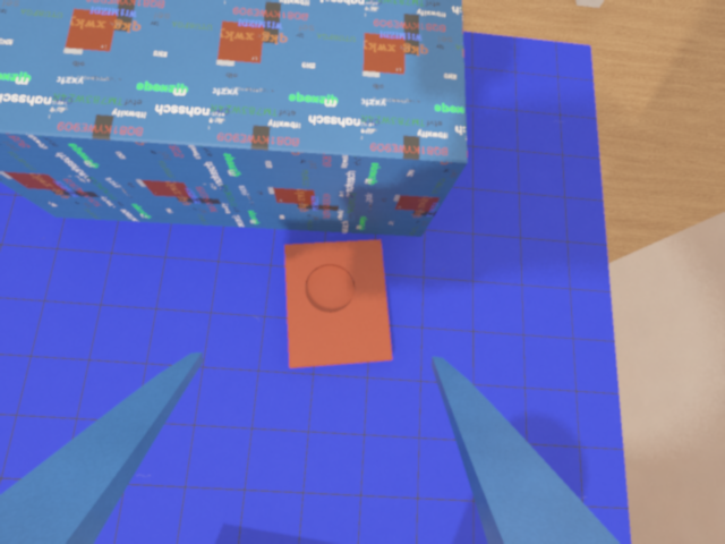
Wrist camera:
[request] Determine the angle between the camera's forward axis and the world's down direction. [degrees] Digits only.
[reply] 15
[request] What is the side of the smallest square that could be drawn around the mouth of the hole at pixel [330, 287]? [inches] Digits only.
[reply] 1.1
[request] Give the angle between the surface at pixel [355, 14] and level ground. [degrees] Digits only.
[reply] 0
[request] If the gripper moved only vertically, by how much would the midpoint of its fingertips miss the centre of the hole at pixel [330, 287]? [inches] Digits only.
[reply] 1.8
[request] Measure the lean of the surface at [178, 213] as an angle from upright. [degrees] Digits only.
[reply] 0
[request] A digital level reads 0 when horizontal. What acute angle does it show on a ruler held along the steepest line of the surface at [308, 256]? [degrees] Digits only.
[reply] 0
